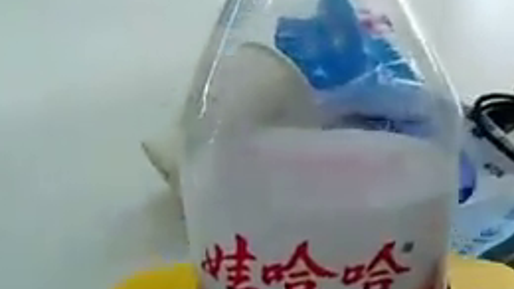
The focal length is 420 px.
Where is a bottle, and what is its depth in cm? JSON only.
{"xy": [319, 123], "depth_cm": 6.9}
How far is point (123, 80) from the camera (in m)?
0.355
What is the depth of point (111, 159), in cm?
26.1
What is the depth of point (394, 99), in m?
0.073
